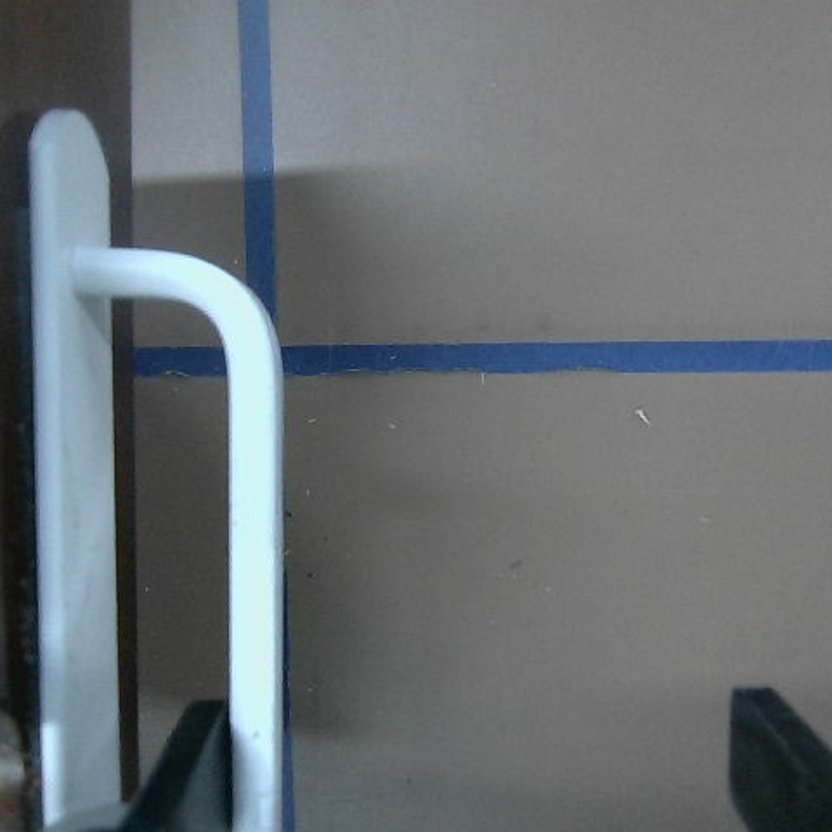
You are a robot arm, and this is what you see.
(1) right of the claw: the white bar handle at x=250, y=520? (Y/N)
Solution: N
